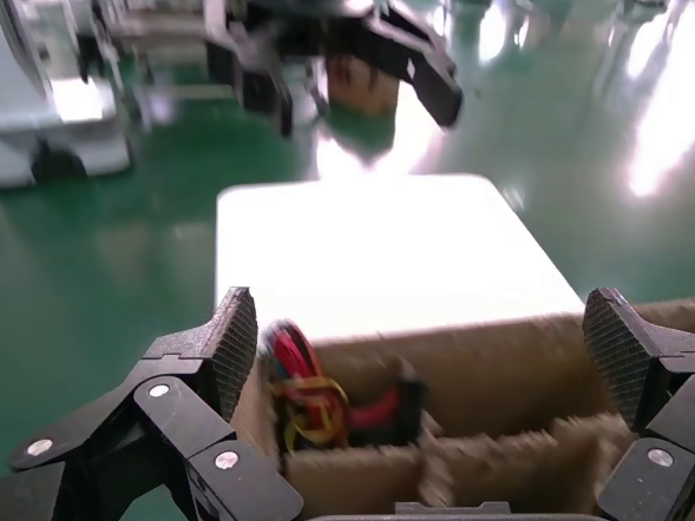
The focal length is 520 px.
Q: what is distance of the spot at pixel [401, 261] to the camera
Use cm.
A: around 87.4 cm
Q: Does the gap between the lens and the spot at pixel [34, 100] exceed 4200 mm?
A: no
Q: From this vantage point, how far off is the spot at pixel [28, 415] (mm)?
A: around 1379 mm
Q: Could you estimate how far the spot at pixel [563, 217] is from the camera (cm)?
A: around 210.4 cm
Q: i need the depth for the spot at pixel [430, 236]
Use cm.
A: around 93.4 cm
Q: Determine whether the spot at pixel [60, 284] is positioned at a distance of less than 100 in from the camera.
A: yes
